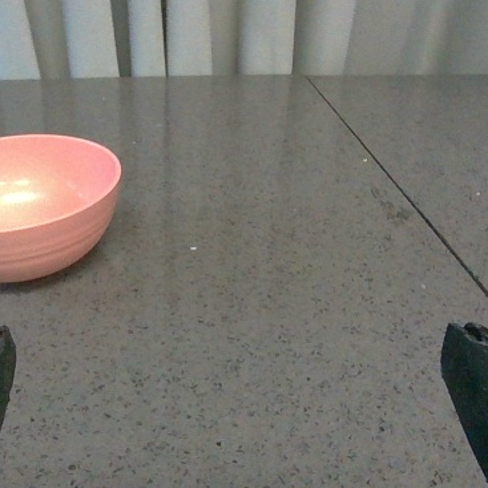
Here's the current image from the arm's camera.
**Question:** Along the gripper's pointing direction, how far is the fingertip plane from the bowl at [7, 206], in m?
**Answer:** roughly 0.264 m

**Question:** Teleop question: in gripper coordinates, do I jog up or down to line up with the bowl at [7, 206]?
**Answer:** down

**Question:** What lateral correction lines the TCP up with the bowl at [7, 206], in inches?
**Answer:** left by 5.0 in

